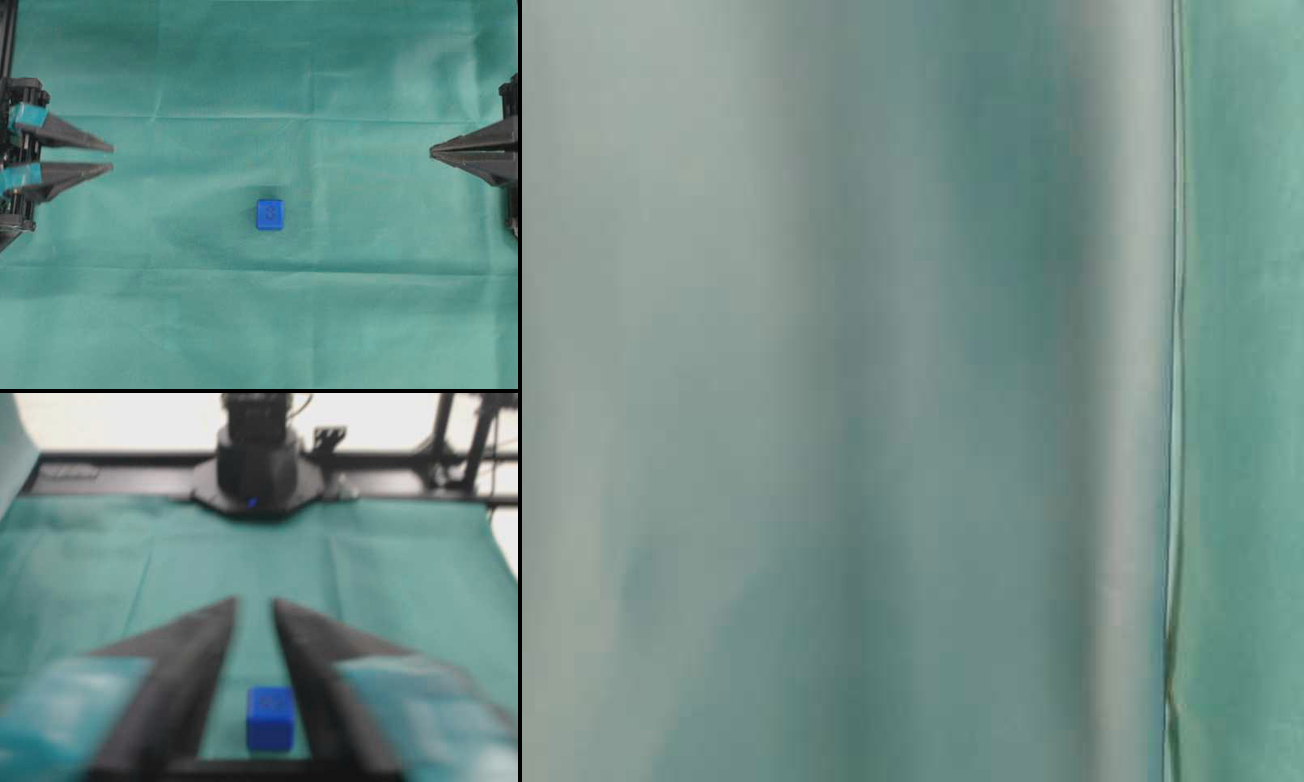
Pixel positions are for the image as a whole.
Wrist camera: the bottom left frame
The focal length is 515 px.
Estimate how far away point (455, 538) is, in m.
0.70
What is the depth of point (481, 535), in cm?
70.7
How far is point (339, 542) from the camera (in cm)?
69.3
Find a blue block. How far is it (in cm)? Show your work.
Position in the image: (270, 717)
Edge pixels: (270, 686), (270, 753)
Apparent span = 753 - 686 = 67 px
True span ≈ 5.6 cm
Depth = focal length · true span / apparent span = 515 · 5.6 / 67 = 43.0 cm
